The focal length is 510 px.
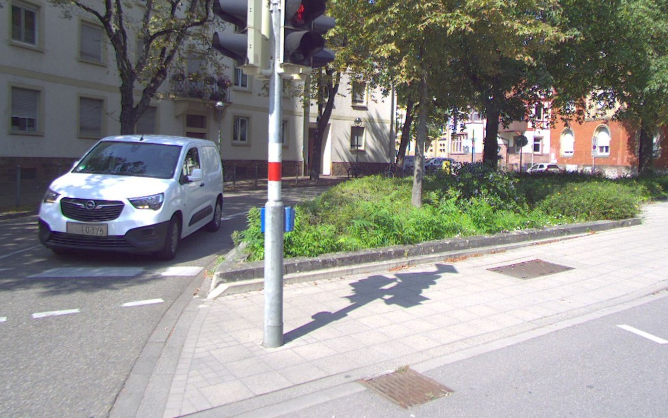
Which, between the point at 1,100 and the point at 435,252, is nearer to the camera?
the point at 435,252

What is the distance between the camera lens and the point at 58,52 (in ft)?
63.1

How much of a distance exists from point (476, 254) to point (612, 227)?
448 cm

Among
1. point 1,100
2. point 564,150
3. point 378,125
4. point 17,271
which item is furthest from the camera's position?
point 564,150

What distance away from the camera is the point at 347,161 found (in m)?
35.0

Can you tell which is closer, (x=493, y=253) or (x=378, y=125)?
(x=493, y=253)

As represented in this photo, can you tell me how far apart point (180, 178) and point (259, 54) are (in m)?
3.94

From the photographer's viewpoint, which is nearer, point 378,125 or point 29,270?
point 29,270

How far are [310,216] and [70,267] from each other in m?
3.70

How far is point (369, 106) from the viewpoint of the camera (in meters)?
35.8

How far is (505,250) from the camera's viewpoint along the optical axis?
8313mm

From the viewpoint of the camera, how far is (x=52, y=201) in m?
6.83

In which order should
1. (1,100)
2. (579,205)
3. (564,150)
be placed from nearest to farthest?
1. (579,205)
2. (1,100)
3. (564,150)

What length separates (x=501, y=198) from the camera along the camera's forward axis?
11.1 m

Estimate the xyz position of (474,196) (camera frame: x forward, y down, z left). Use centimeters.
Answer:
(1147, -28, -317)

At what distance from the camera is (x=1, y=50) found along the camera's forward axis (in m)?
17.1

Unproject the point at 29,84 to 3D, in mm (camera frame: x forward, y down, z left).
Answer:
(18228, -4377, 11131)

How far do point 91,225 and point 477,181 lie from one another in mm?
8259

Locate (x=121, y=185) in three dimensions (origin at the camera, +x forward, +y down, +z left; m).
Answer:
(6.90, -0.31, 2.91)

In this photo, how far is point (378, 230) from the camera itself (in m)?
7.72

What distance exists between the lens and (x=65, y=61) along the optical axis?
64.4 ft

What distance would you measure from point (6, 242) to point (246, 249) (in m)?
4.21

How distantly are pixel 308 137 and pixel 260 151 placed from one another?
402cm
